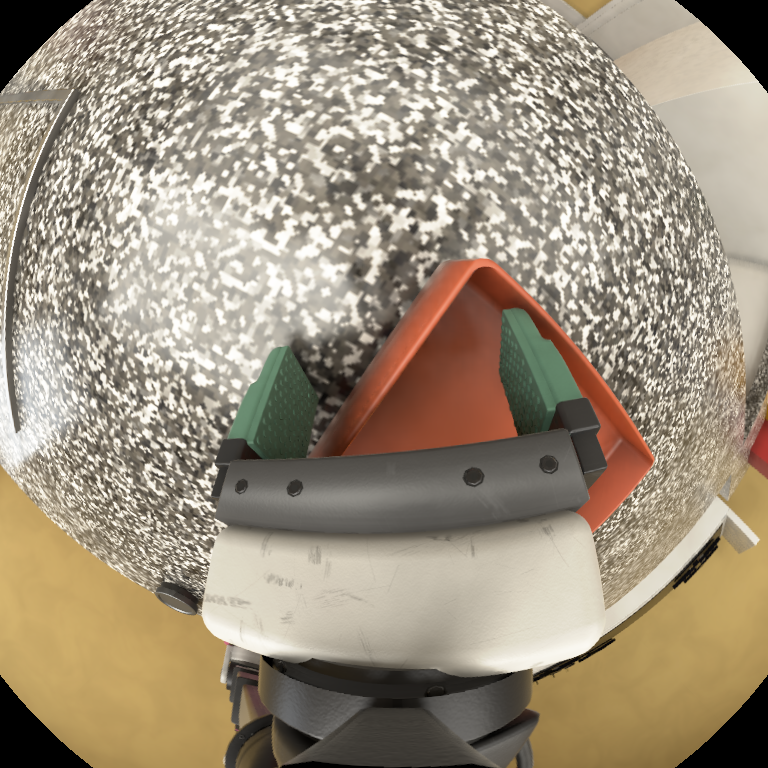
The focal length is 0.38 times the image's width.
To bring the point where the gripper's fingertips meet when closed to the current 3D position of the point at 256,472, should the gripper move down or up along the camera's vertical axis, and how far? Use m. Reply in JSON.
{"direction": "down", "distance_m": 0.036}

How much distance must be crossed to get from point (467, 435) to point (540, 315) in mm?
90

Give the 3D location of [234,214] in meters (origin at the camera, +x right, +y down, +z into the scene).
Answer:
(-0.074, -0.084, 0.113)

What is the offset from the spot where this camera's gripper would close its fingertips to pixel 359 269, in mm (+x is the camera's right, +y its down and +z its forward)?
(-18, -43, 0)

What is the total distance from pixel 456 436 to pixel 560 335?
87mm

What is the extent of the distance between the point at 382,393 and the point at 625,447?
0.225 m

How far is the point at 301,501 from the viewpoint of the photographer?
2.54 inches

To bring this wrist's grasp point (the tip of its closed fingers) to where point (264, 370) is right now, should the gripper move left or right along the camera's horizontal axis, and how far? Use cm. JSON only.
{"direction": "left", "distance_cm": 5.7}

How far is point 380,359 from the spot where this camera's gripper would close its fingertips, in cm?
0.8

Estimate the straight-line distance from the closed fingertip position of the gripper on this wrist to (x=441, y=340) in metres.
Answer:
0.029

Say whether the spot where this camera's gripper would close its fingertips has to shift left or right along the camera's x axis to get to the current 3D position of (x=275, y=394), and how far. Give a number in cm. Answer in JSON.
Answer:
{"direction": "left", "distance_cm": 5.0}

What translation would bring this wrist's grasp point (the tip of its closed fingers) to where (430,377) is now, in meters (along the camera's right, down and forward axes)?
(0.018, 0.008, 0.022)

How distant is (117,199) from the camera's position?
9.4cm

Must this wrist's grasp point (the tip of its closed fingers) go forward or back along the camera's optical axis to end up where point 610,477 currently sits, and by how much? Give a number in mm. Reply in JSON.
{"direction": "forward", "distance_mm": 53}

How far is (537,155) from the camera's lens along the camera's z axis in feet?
0.362

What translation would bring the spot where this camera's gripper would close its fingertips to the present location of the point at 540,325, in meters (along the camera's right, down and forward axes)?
(0.063, -0.015, -0.015)

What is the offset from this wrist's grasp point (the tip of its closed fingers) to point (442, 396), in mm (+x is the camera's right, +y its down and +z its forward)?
(26, 18, 27)

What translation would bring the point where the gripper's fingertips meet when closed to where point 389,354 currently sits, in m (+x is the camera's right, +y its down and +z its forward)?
(-0.004, -0.001, -0.008)

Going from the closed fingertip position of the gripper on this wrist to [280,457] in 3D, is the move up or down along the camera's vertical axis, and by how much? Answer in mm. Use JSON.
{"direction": "down", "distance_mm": 40}

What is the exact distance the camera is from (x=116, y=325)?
0.124 meters
